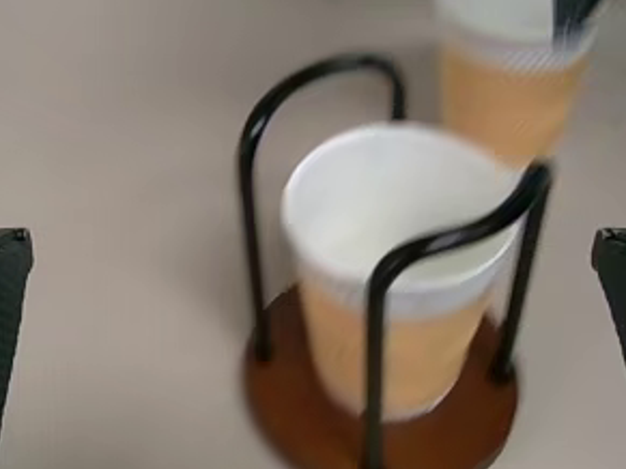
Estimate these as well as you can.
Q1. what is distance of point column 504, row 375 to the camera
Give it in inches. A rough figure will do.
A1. around 13 in

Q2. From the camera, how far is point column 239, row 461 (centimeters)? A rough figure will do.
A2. around 31 cm

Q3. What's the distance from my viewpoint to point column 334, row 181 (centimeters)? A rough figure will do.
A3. around 28 cm

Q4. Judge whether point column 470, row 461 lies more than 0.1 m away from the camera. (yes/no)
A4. yes

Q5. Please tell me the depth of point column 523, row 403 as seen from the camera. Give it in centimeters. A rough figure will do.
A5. around 33 cm

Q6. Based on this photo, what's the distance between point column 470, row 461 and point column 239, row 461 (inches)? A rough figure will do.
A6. around 3 in

